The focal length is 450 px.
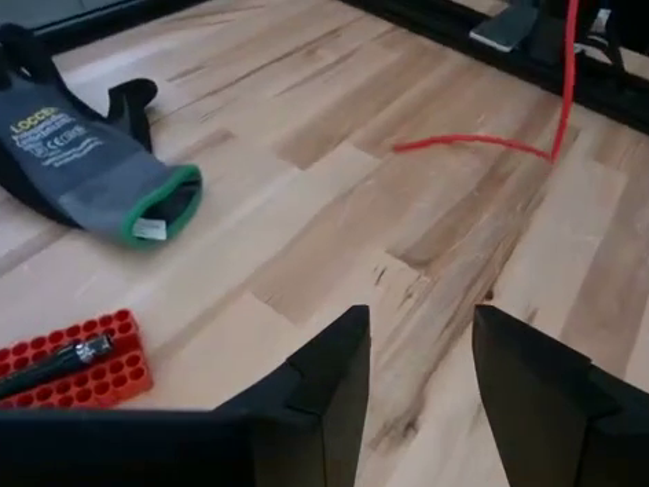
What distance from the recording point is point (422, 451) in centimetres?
22.3

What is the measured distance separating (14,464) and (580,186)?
41.2cm

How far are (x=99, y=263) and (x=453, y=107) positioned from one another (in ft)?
1.083

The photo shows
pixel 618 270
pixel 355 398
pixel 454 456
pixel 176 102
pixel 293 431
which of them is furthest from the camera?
pixel 176 102

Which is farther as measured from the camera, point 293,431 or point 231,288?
point 231,288

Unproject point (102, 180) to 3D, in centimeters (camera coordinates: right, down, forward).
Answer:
(-15.0, -4.2, 31.8)

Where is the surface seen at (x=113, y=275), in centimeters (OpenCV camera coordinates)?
(-12.8, 2.0, 28.5)

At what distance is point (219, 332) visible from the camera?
0.862 feet

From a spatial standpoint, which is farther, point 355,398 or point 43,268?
point 43,268

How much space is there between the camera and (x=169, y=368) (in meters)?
0.248

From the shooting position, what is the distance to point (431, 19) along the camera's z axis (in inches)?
20.21

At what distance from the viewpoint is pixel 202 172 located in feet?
1.143

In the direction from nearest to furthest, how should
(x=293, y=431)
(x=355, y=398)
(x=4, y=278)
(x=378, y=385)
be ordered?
(x=293, y=431) < (x=355, y=398) < (x=378, y=385) < (x=4, y=278)

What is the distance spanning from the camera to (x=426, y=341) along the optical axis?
0.264m

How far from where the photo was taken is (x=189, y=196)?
319mm

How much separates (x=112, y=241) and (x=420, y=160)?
0.784 ft

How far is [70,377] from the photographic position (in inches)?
8.94

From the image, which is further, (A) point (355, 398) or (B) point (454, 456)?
(B) point (454, 456)

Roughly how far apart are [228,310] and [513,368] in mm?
218

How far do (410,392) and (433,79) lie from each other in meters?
0.339

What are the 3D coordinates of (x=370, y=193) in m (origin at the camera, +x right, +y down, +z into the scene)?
(0.036, -0.039, 0.343)

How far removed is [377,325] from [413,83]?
286mm

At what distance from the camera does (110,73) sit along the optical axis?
0.425 metres
